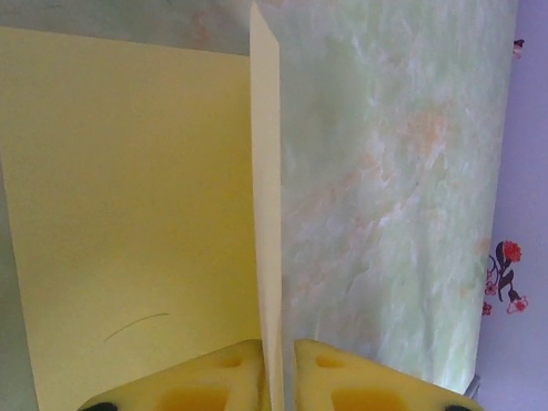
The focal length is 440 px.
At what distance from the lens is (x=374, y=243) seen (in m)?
0.263

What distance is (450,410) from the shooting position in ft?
0.208

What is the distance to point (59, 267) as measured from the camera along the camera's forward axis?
10.6 centimetres

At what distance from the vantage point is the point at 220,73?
0.464 feet

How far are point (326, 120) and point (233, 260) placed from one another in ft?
0.271

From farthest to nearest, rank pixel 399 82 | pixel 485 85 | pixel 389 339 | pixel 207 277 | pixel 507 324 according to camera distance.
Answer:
pixel 507 324, pixel 485 85, pixel 389 339, pixel 399 82, pixel 207 277

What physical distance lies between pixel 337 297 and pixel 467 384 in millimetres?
460

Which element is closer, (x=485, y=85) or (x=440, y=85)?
(x=440, y=85)

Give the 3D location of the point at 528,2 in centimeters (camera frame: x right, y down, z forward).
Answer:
(35.6, -28.4, 59.8)

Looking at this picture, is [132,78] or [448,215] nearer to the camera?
[132,78]

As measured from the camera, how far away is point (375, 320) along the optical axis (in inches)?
11.03

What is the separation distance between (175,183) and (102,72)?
0.038 meters

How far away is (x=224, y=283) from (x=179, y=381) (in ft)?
0.275

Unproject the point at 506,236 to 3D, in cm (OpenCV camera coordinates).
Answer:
(33.5, 4.5, 62.5)

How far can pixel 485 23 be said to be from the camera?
0.428 metres

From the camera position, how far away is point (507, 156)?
620 mm

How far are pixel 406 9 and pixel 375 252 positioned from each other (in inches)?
5.88

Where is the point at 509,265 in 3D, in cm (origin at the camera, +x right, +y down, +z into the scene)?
(33.9, 8.6, 62.3)

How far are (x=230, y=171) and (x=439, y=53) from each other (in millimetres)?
244

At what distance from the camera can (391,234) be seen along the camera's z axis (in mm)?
284

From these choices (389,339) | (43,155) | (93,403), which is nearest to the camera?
(93,403)

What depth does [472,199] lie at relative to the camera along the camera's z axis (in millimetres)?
469

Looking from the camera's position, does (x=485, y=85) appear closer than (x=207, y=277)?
No
